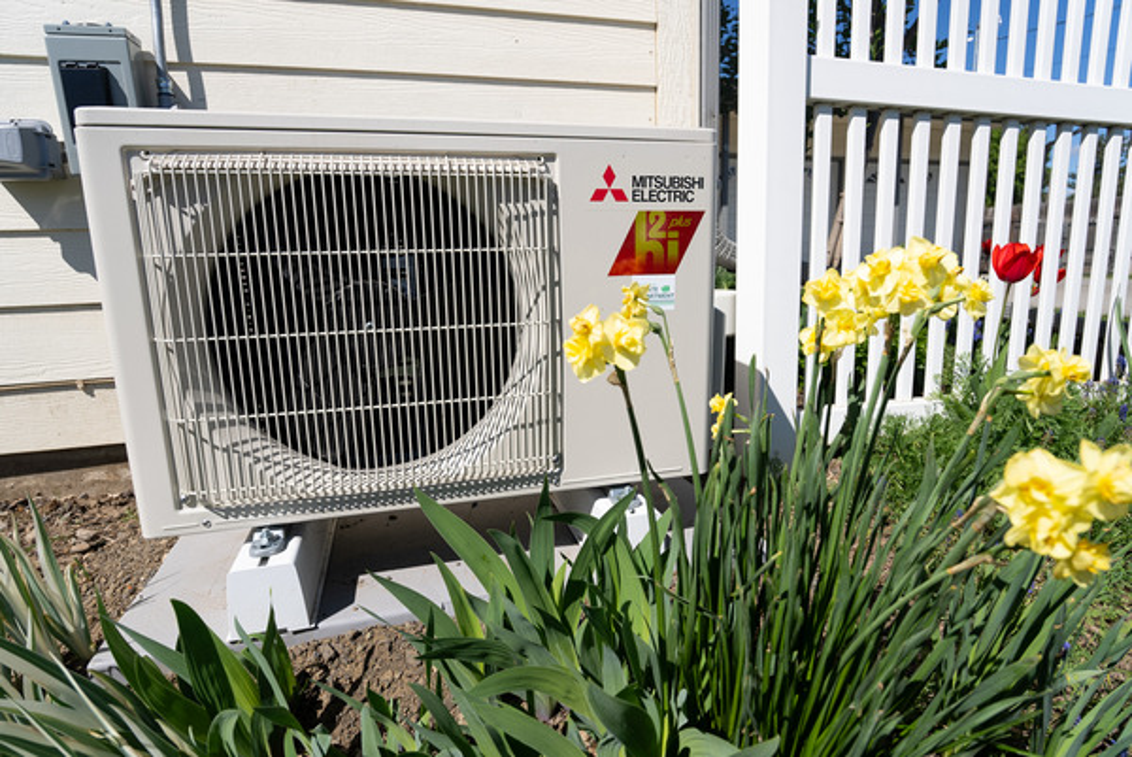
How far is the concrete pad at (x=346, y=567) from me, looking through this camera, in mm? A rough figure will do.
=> ~1156 millimeters
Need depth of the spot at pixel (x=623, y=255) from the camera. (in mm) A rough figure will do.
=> ~1023 millimeters
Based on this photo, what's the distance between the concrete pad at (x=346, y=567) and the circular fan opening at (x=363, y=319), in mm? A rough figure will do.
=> ~416 millimeters
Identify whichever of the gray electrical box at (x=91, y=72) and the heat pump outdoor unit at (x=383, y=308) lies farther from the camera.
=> the gray electrical box
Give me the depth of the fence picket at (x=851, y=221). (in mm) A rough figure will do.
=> ~1454 millimeters
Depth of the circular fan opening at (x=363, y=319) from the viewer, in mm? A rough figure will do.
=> ~946 millimeters
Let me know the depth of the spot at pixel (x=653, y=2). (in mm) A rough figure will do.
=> ~1478 millimeters
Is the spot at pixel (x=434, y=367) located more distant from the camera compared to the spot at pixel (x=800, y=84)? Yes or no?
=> no
